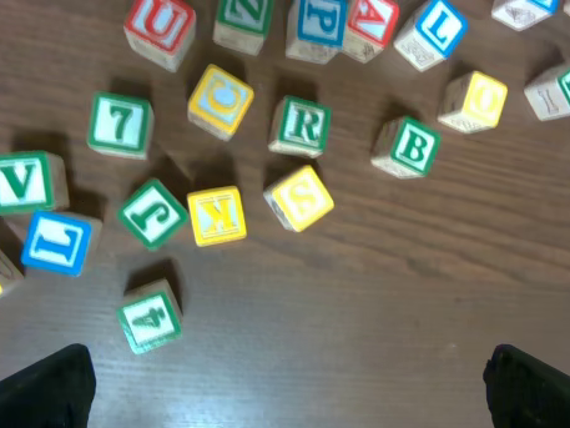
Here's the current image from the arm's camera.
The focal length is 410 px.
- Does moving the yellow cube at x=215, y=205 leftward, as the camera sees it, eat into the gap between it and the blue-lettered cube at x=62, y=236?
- Yes.
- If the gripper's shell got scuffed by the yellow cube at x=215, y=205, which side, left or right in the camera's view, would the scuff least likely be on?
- Right.
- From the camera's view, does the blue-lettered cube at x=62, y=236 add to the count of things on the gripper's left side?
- Yes.
